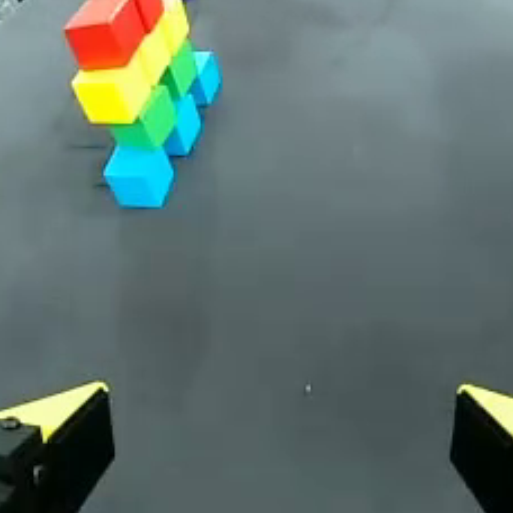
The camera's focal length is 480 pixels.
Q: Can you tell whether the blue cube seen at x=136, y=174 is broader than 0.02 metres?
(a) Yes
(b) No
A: (a) Yes
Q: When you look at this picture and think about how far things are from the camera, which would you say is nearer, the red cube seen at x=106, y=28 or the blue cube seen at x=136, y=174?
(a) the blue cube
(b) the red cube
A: (b) the red cube
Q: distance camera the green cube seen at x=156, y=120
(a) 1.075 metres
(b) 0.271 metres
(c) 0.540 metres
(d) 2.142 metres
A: (b) 0.271 metres
